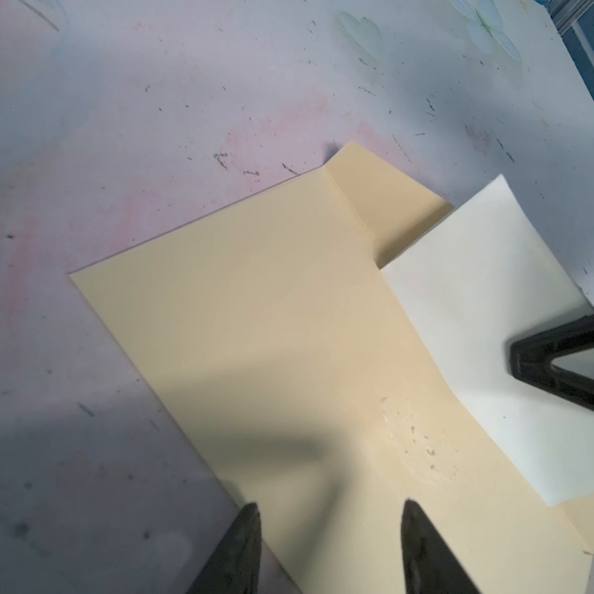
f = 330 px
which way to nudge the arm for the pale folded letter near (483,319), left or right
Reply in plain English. Relative to the gripper, the pale folded letter near (483,319) is on the right.
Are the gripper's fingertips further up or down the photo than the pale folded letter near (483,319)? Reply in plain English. In the photo, the gripper's fingertips appear further down.
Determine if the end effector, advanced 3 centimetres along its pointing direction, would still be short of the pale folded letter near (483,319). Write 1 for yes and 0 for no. 1
